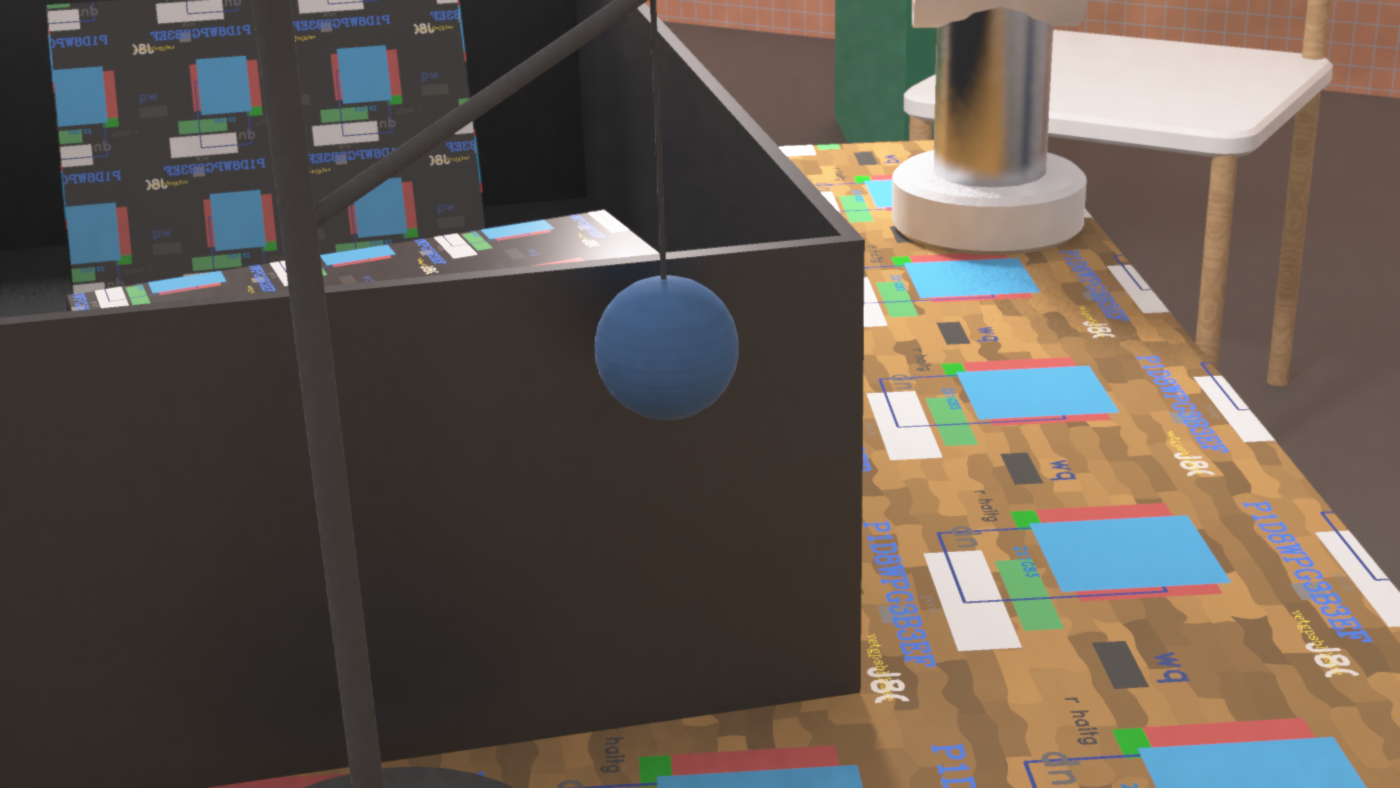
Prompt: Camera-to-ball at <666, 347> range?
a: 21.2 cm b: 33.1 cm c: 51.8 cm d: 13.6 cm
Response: c: 51.8 cm

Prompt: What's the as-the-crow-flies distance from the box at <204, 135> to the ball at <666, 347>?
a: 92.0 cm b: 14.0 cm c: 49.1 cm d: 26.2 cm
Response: c: 49.1 cm

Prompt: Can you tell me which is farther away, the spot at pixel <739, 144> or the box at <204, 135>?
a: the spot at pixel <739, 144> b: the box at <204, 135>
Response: b: the box at <204, 135>

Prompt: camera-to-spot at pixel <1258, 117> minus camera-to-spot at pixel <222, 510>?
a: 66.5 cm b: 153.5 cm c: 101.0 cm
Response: b: 153.5 cm

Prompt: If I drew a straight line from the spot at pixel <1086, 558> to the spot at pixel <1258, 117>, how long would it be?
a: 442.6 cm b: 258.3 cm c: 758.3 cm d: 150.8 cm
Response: d: 150.8 cm

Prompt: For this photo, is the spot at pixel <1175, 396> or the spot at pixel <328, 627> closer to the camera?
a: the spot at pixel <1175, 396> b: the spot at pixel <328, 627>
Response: b: the spot at pixel <328, 627>

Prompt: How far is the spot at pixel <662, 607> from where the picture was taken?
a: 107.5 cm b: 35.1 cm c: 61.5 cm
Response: c: 61.5 cm

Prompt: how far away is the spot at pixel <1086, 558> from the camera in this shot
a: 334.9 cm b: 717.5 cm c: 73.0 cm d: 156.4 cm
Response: c: 73.0 cm

